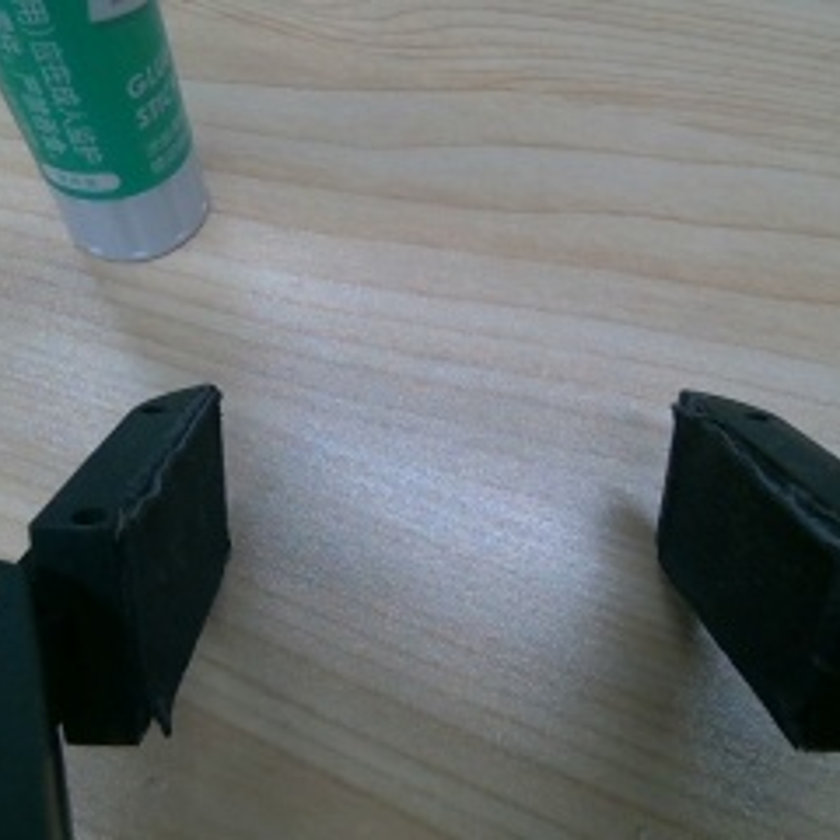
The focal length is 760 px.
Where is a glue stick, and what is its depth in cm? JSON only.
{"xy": [78, 61], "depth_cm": 9.8}
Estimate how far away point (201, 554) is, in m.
0.082
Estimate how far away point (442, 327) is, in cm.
12.4
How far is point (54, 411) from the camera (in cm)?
11.6
